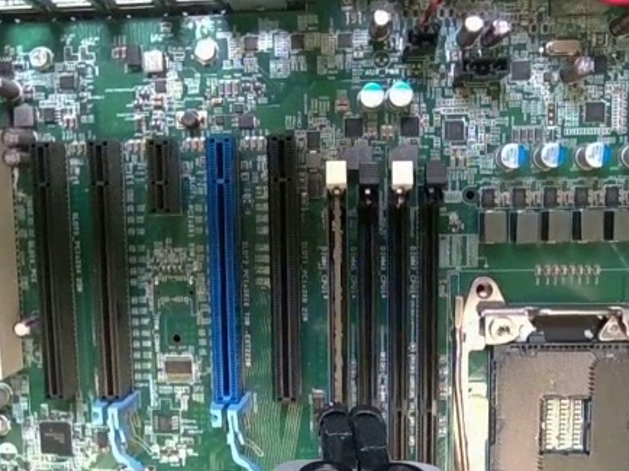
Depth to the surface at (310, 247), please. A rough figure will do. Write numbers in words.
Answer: twenty centimetres
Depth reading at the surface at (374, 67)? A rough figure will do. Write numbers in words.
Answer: nineteen centimetres
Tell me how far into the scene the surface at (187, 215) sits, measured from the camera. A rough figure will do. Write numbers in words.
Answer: twenty centimetres
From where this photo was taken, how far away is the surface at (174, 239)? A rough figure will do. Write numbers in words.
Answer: twenty centimetres
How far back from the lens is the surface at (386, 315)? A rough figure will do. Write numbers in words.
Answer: twenty centimetres
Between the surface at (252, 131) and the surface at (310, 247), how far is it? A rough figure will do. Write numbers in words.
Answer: four centimetres
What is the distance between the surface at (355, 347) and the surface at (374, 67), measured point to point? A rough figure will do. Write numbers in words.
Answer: ten centimetres
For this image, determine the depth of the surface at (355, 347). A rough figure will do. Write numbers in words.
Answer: twenty centimetres
